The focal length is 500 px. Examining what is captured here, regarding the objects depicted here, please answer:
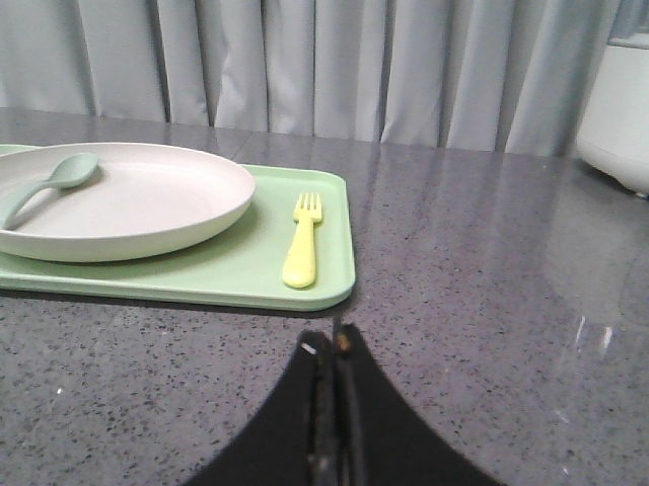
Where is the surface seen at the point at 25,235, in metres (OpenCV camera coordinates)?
(-0.173, 0.002, 0.296)

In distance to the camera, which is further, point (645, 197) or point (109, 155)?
point (645, 197)

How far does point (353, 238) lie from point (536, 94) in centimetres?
45.3

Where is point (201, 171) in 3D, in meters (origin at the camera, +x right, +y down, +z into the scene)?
(-0.121, -0.060, 0.503)

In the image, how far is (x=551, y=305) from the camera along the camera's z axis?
336 mm

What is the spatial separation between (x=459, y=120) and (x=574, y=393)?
539 mm

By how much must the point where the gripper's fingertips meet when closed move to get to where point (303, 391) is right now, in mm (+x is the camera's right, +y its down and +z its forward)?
(-6, -5, -32)

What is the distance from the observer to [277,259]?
36.2 cm

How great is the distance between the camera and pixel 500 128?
0.747 metres

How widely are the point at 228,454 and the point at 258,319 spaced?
0.742 ft

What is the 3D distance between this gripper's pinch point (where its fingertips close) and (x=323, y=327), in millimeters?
175

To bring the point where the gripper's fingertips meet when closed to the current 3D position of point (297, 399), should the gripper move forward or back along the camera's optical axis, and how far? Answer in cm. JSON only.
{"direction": "back", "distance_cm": 3.4}

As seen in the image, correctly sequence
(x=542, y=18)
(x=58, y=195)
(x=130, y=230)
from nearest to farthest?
(x=130, y=230), (x=58, y=195), (x=542, y=18)

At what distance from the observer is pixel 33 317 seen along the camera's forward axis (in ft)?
0.913

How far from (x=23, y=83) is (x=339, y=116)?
46.4 cm

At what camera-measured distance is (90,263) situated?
1.089 feet

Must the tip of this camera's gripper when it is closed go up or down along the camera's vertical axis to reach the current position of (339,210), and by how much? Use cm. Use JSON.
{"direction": "up", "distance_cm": 5.2}

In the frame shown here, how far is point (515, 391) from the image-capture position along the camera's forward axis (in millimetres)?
253

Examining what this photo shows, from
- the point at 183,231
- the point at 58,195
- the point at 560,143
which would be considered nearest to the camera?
the point at 183,231

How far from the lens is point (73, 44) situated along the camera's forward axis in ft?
2.342

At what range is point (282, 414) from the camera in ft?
0.258

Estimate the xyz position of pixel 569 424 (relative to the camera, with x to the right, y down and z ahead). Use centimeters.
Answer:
(11.5, 9.0, 23.4)

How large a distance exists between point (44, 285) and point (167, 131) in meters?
0.447

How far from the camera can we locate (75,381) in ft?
0.769

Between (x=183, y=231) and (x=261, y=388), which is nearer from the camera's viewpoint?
(x=261, y=388)

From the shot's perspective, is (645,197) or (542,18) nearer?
(645,197)

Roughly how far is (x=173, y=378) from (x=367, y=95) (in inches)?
22.22
